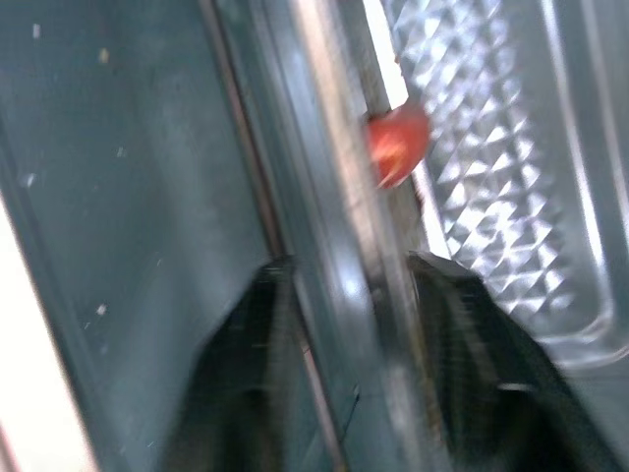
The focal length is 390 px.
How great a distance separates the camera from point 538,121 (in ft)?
0.766

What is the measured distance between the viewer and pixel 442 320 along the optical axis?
75 mm

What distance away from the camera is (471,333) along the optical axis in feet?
0.225

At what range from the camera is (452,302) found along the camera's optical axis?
77 millimetres

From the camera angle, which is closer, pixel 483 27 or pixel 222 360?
pixel 222 360

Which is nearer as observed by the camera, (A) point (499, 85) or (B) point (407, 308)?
(B) point (407, 308)

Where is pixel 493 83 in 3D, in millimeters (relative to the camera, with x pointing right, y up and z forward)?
(113, 93, 235)

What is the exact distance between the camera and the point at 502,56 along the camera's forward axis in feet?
0.759

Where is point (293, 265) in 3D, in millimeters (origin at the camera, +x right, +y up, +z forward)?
(-3, -6, 84)

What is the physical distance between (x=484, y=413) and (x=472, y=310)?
18 mm

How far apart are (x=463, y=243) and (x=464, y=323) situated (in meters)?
0.196

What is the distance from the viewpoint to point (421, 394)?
8.7 centimetres

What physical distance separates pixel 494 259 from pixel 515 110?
93mm

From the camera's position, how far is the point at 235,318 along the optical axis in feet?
0.244

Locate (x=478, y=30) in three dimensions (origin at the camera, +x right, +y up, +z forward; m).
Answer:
(0.102, 0.123, 0.231)

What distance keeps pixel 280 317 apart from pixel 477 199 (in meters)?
0.208

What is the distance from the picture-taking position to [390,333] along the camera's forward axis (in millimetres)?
91

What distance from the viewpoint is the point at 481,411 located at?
0.064 metres

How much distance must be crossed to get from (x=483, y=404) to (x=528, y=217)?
21.4 cm
